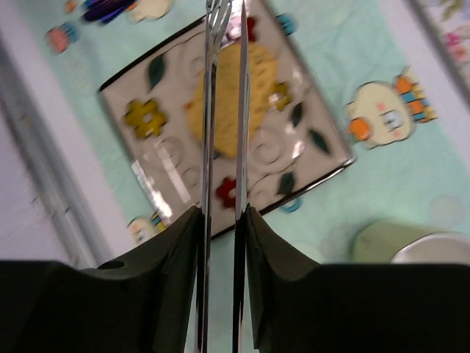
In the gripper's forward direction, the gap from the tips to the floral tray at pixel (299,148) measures 136 millimeters.
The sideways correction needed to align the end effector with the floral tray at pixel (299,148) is 73 millimeters to the right.
